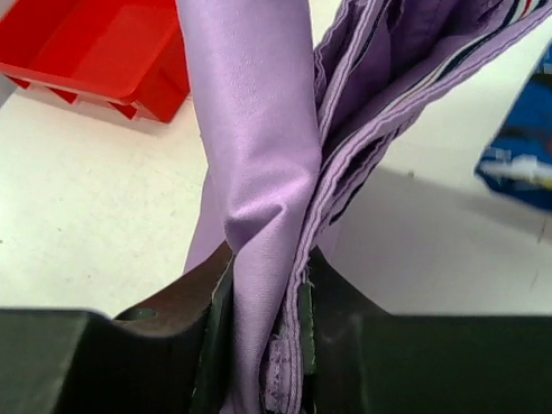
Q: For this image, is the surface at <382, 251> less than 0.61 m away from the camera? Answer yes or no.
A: yes
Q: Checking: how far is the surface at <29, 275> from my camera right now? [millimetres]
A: ~539 mm
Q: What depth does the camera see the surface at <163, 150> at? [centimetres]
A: ~53.4 cm
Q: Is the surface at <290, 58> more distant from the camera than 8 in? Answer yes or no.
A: no
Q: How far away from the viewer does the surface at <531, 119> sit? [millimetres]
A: ~276 mm
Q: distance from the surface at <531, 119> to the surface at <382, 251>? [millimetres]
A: ~150 mm
